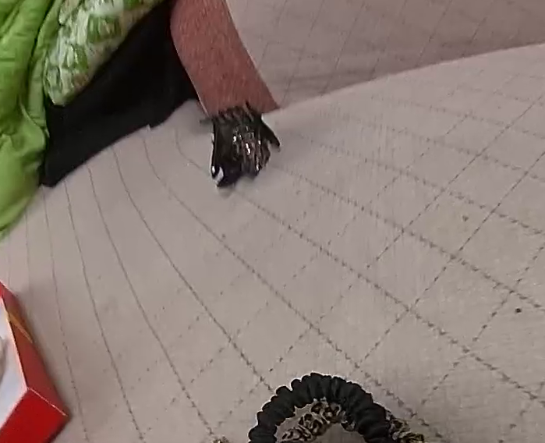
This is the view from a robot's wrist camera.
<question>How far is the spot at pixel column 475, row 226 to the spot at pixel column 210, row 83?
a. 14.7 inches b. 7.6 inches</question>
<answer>a. 14.7 inches</answer>
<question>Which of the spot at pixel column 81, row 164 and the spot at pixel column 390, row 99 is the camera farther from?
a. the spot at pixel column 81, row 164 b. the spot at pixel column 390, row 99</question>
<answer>a. the spot at pixel column 81, row 164</answer>
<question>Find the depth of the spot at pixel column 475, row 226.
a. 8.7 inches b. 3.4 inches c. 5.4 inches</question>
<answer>a. 8.7 inches</answer>
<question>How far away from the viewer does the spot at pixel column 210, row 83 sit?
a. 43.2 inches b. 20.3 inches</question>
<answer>b. 20.3 inches</answer>
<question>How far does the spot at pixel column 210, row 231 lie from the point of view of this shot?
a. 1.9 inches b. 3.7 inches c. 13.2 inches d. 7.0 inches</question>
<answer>c. 13.2 inches</answer>
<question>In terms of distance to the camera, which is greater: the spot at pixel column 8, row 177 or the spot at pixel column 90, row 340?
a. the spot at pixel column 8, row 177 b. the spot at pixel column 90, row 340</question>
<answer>a. the spot at pixel column 8, row 177</answer>
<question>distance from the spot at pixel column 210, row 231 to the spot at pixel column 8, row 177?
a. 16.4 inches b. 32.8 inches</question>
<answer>a. 16.4 inches</answer>
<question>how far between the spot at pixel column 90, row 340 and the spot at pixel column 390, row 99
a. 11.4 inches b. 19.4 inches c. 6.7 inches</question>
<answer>a. 11.4 inches</answer>
